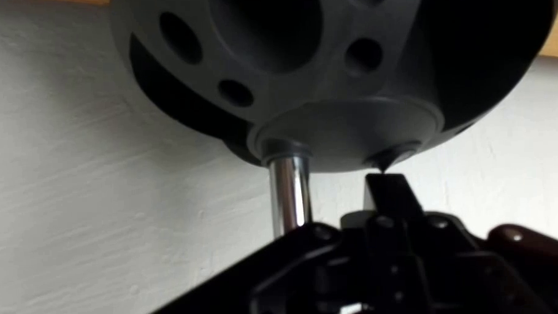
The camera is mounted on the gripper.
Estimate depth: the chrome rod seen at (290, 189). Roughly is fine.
Around 15 cm.
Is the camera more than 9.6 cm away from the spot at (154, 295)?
yes
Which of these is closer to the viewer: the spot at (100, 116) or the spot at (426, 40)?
the spot at (426, 40)
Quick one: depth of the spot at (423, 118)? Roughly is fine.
15 cm.
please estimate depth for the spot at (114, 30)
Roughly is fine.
The camera is 16 cm from the spot at (114, 30).
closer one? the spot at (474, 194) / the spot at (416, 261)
It looks like the spot at (416, 261) is nearer.
